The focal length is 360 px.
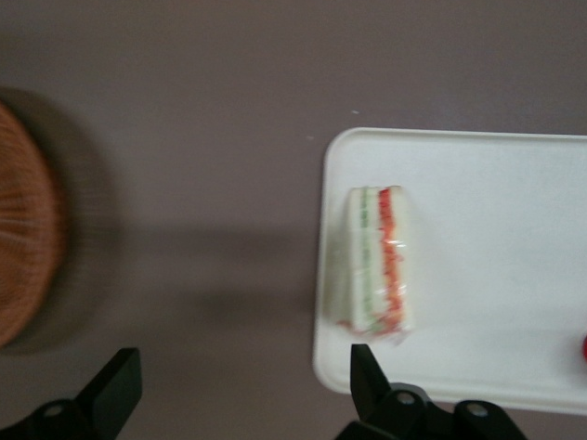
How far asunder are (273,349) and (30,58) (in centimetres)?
40.0

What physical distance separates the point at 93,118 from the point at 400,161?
0.321 metres

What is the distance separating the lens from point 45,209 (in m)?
0.336

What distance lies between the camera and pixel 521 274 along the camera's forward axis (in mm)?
347

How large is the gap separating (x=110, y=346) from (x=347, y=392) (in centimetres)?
26.0

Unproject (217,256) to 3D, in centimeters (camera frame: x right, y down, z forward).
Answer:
(-7.9, 3.8, 37.6)

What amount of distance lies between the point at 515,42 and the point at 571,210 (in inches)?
6.63

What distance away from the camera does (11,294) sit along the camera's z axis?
369 millimetres

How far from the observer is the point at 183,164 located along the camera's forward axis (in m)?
0.374

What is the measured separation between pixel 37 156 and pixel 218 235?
18.3 cm

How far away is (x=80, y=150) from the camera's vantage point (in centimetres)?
38.2

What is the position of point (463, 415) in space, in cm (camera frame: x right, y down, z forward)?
(4.5, 5.2, 9.4)

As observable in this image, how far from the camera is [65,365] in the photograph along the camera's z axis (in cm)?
39.6

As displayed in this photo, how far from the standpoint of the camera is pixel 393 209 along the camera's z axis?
0.342 meters

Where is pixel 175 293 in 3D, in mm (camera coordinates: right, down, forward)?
(-126, 78, 382)

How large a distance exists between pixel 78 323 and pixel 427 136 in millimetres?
417

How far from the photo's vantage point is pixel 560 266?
1.128 feet

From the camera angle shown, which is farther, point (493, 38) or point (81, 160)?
point (81, 160)

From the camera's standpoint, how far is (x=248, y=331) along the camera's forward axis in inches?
14.83

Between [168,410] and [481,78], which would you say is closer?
[481,78]
